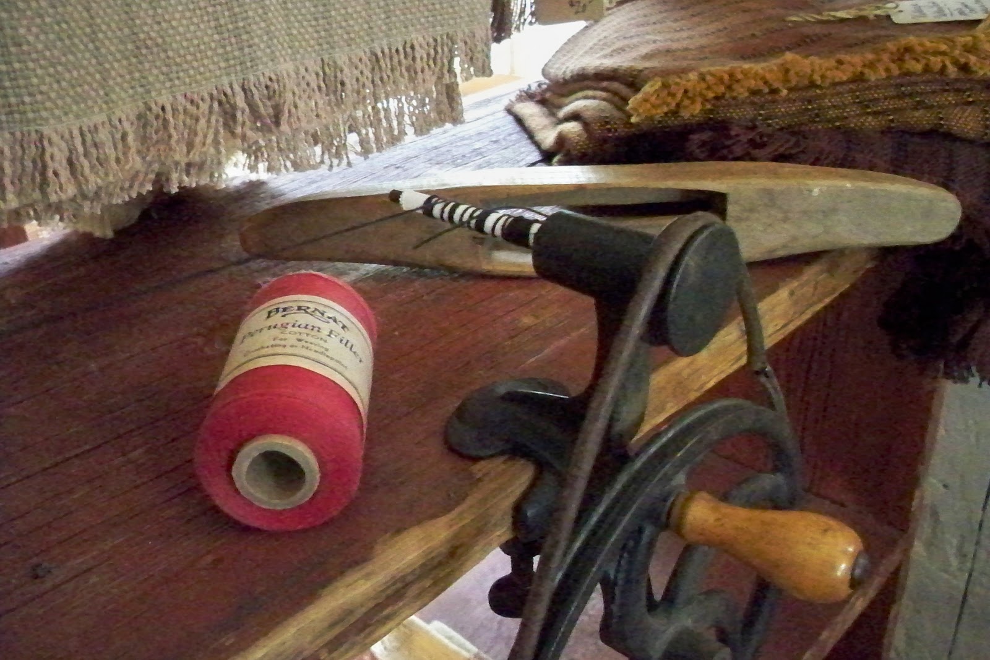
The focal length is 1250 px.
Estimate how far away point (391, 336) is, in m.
0.78
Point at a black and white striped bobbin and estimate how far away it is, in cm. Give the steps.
Position in the image: (471, 216)
Edge pixels: (388, 196), (534, 234)
Size in the image = √((534 − 388)² + (234 − 196)²) = 151 px
True size ≈ 8.1 cm
Distance = focal length × true size ÷ size in the image = 1250 × 8.1 ÷ 151 = 67.1 cm
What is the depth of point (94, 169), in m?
0.71
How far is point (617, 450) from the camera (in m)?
0.63
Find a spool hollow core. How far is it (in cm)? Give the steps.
Position in the image: (276, 472)
Edge pixels: (232, 467), (319, 477)
Size in the image = √((319 − 232)² + (477 − 467)²) = 88 px
True size ≈ 4.2 cm
Distance = focal length × true size ÷ size in the image = 1250 × 4.2 ÷ 88 = 59.7 cm
